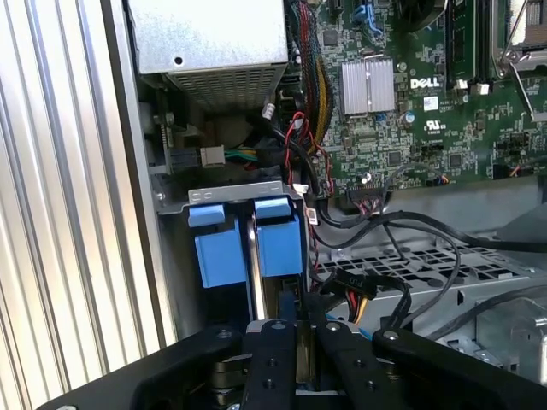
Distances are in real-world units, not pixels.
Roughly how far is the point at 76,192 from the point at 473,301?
0.34 metres

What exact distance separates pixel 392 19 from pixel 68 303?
1.303 ft

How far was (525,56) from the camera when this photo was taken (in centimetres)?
29.5

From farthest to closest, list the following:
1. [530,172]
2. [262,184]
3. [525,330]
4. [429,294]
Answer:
[530,172] → [429,294] → [525,330] → [262,184]

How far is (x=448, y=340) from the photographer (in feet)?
0.82

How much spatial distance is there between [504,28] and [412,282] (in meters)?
0.24

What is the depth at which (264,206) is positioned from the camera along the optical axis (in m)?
0.16

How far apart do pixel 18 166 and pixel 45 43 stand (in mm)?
110

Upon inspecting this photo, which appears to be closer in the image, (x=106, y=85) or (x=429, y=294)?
(x=429, y=294)

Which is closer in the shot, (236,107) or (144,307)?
(236,107)

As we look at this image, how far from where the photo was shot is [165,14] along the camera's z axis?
0.14 m

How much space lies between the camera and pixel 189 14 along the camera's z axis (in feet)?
0.45

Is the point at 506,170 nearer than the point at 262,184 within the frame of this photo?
No

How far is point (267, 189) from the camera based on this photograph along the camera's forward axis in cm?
16.2

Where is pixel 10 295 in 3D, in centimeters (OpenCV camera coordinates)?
(-25.2, 8.2, 32.0)

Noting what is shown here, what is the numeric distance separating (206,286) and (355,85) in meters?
0.21

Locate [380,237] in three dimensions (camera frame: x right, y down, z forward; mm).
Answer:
(105, 28, 332)

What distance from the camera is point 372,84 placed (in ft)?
0.94

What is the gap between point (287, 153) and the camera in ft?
0.66

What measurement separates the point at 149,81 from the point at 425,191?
27.3 cm

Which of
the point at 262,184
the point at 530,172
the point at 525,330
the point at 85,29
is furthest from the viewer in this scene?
the point at 530,172

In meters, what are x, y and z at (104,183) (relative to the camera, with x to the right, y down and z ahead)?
(-0.157, -0.024, 0.312)

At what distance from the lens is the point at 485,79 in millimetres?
289
